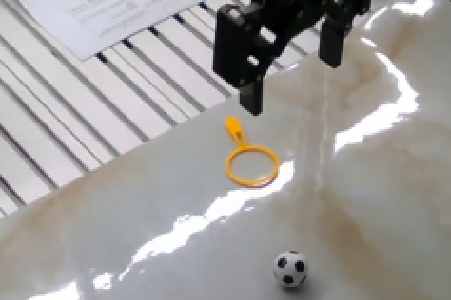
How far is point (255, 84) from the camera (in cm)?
70.0
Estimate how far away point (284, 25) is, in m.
0.667
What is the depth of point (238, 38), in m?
0.649
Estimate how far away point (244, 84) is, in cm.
70.0
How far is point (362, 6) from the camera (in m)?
0.728
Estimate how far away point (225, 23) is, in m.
0.651
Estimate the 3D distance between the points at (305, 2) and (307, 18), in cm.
1.6
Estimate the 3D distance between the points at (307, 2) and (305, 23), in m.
0.020
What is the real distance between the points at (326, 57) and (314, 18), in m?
0.072
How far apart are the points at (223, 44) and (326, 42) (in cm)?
12.6
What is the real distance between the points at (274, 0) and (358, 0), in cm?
10.1
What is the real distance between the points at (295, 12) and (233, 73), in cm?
6.5
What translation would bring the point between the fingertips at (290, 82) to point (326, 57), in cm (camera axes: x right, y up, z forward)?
3.2, 2.5, 1.7
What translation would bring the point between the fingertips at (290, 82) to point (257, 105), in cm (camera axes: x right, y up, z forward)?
-2.7, -2.5, -3.0
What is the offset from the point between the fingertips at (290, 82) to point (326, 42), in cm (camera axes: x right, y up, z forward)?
3.1, 3.5, 0.6
